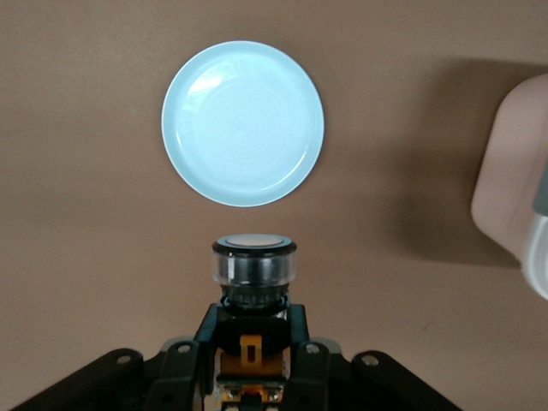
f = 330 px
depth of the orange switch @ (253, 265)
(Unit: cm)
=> 12.5
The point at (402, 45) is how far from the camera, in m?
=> 0.373
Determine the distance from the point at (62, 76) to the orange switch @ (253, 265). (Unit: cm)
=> 38.7
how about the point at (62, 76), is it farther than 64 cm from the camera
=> No
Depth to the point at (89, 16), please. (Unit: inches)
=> 14.2
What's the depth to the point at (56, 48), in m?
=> 0.369
